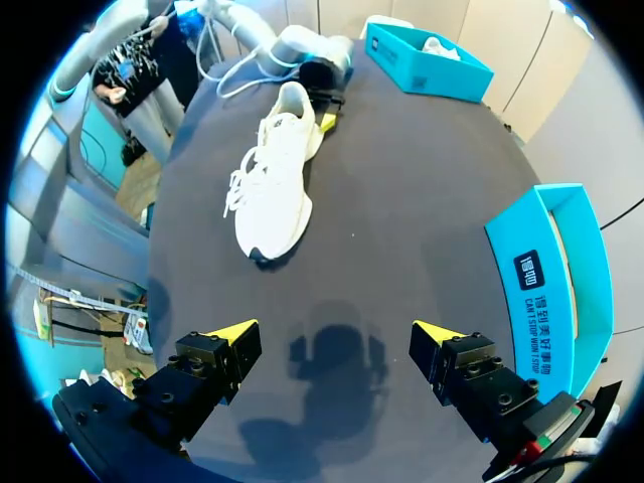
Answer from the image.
How long would a straight line from the sneaker near (277, 171) to the surface at (412, 234) be?
0.220 m
I need the actual distance from the surface at (332, 73) to the surface at (234, 149), not the on-screen one.
0.254 m
Let me check the distance from the surface at (476, 291) to the surface at (177, 291).
0.496 m
How far into the scene is the sneaker near (277, 171), counting from the camera?
0.271 m
Which is closer to the camera if you compare the surface at (476, 291) and the surface at (234, 149)?
The surface at (476, 291)
